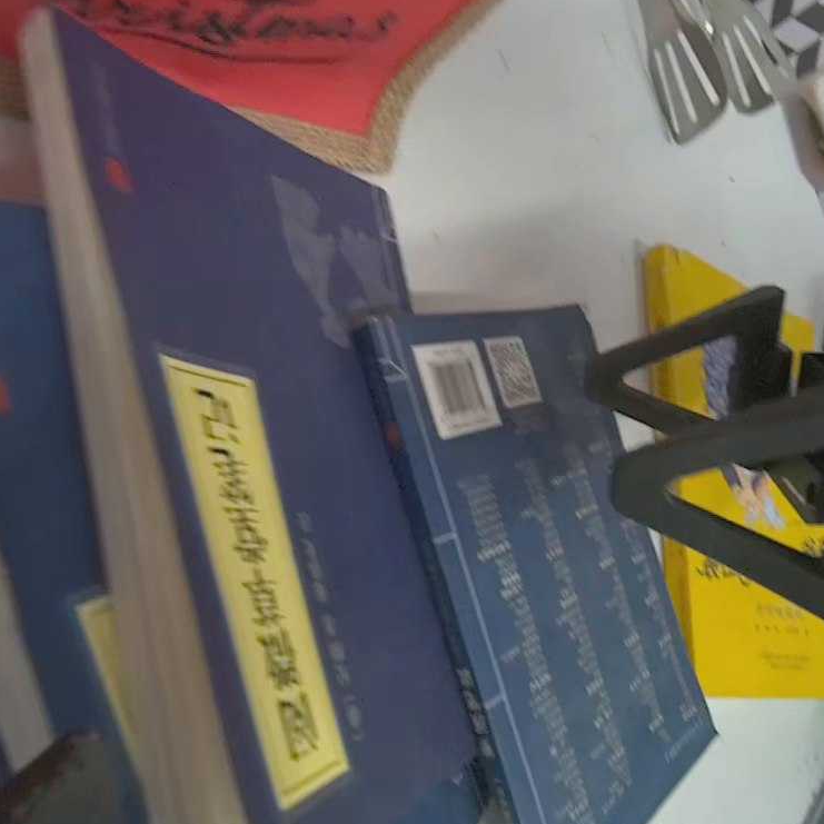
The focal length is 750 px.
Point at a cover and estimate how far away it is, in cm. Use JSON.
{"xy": [255, 250], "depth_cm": 20.6}
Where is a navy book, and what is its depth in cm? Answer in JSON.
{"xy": [588, 708], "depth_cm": 25.2}
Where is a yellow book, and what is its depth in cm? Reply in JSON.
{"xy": [766, 648], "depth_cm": 35.8}
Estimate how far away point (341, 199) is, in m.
0.247
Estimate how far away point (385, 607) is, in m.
0.204
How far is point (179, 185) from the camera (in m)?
0.189
